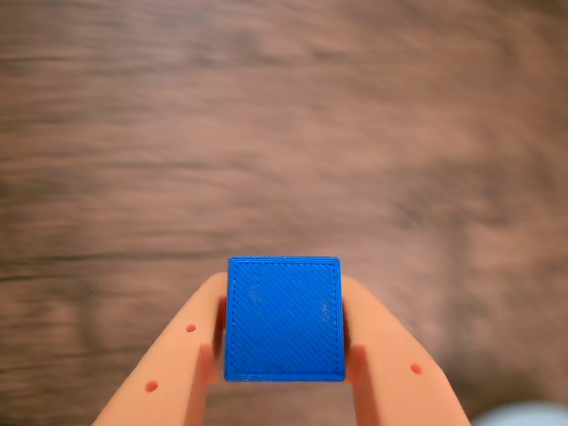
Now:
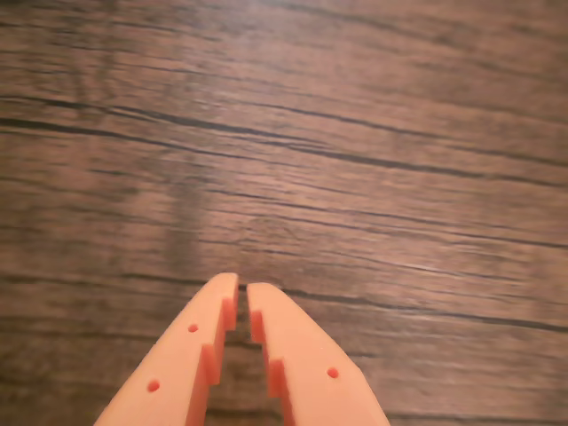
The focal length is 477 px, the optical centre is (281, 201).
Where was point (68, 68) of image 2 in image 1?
out of view
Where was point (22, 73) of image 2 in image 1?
out of view
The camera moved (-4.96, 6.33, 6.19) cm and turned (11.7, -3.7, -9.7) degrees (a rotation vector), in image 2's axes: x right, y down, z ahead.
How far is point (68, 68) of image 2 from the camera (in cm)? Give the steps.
Match in image 1: out of view, so can't triangulate
Depth by eye ≈ 10.7 cm
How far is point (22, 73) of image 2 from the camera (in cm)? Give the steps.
Match in image 1: out of view, so can't triangulate
Depth by eye ≈ 10.6 cm
